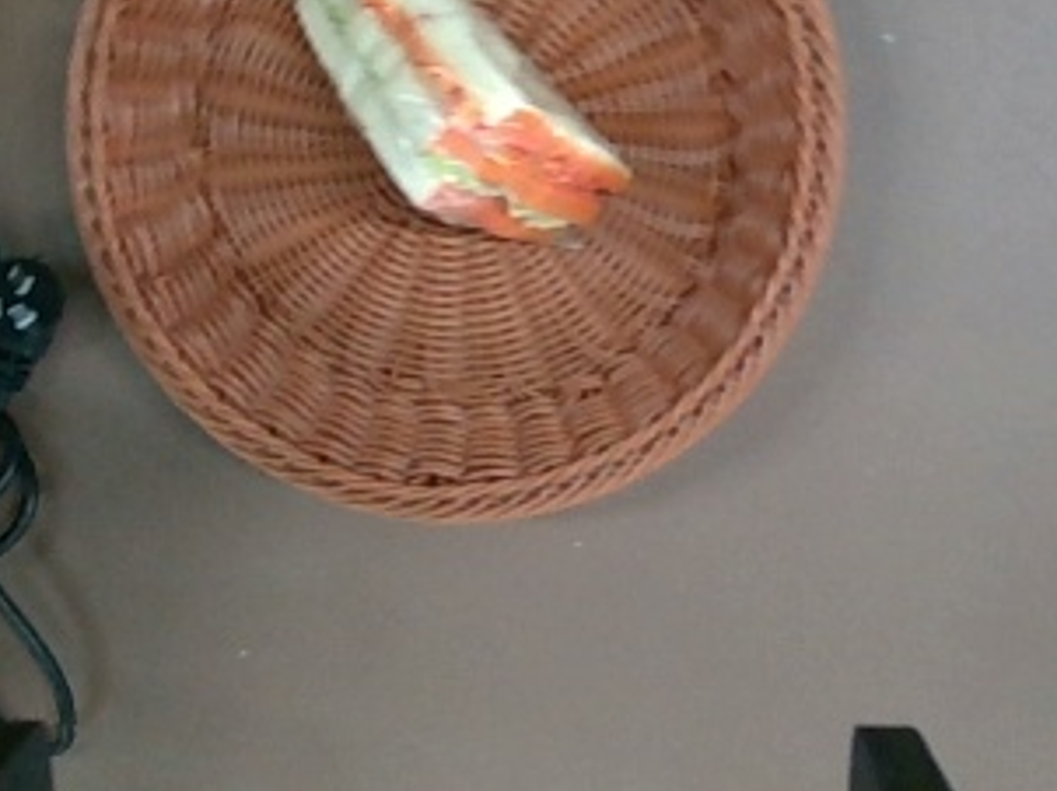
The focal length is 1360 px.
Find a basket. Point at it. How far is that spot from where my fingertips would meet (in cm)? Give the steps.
Where the fingertips would meet: at (461, 747), depth: about 16.3 cm
Basket: at (243, 362), depth: about 54.8 cm
Ahead = object depth - fingertip depth = 54.8 - 16.3 = 38.5 cm
Right of the fingertips: about -11.7 cm
Down from the fingertips: about -3.2 cm
Total distance = sqrt(ahead^2 + right^2 + down^2) = sqrt(38.5^2 + (-11.7)^2 + (-3.2)^2) = 40.4 cm
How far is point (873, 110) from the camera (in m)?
0.549
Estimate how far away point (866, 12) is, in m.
0.543
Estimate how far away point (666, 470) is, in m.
0.580
